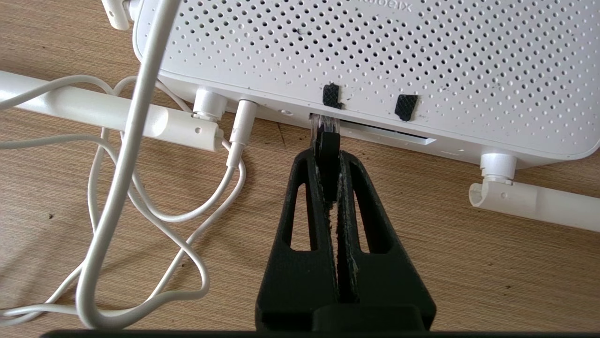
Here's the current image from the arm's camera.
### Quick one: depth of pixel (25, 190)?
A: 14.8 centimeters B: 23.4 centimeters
A

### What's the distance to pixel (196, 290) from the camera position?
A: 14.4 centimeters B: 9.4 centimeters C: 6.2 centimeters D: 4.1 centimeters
A

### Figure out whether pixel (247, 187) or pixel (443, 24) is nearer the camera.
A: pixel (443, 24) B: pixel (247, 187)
A

